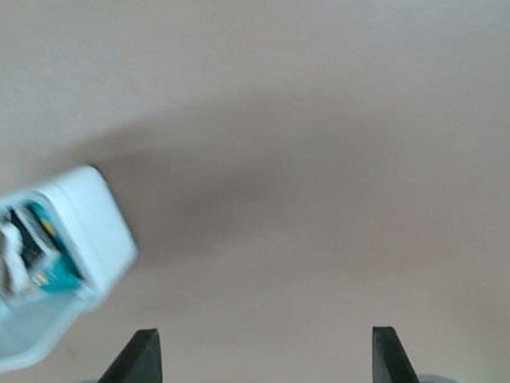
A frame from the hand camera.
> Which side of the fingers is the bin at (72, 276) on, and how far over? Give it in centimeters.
left by 24.2 centimeters
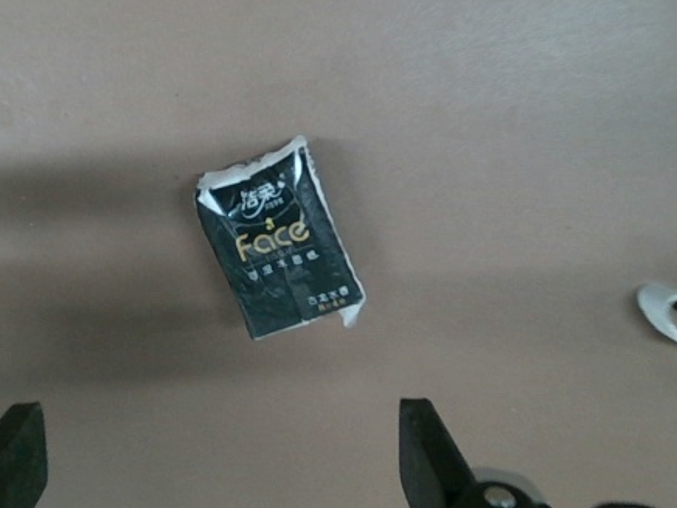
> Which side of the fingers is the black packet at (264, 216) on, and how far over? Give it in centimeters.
right by 1.2 centimeters
